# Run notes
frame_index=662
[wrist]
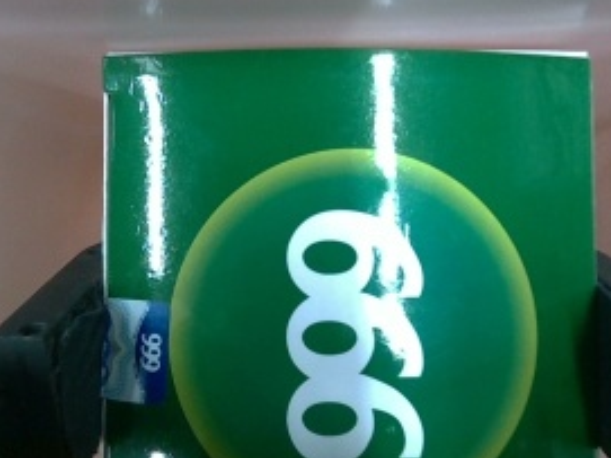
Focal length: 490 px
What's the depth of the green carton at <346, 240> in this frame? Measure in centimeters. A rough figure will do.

Approximately 8 cm

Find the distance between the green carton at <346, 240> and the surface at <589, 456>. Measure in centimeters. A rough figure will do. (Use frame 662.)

Approximately 5 cm

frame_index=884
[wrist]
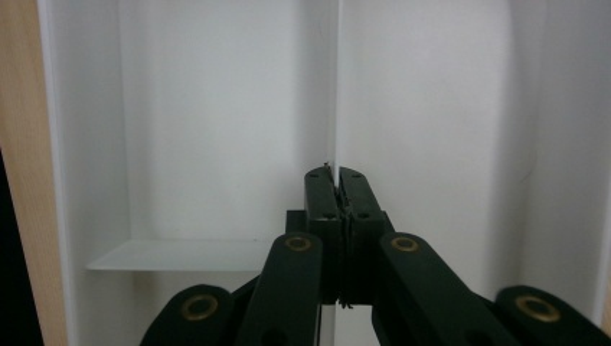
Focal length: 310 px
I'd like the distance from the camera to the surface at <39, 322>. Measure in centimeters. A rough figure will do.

Approximately 26 cm

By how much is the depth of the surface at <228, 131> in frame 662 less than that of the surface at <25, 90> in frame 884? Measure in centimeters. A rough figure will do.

22 cm

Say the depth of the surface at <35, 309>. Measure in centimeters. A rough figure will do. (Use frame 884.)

Approximately 26 cm

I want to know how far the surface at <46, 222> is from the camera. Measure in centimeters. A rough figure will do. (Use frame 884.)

Approximately 27 cm

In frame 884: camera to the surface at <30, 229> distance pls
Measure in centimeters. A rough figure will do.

Approximately 27 cm

